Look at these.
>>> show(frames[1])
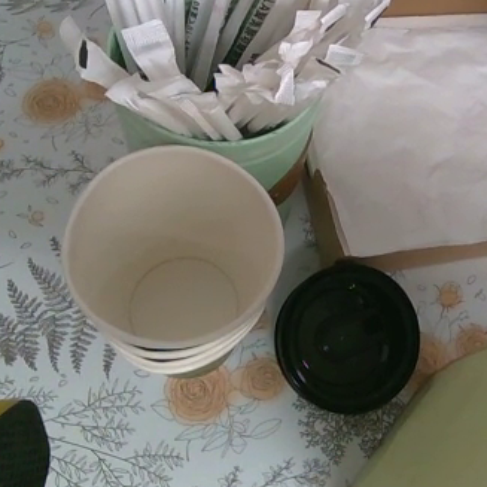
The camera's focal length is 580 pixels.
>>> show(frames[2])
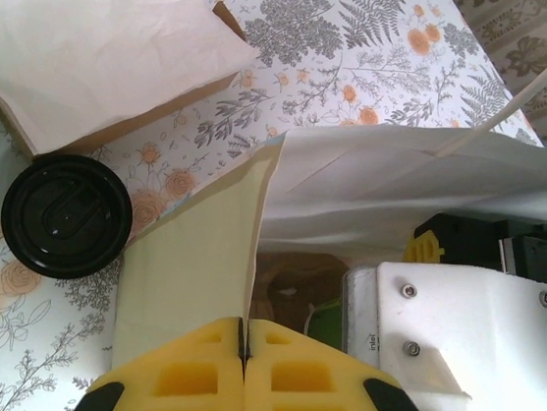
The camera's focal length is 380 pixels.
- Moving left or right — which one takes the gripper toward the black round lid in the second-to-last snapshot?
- right
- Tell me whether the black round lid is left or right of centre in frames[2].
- left
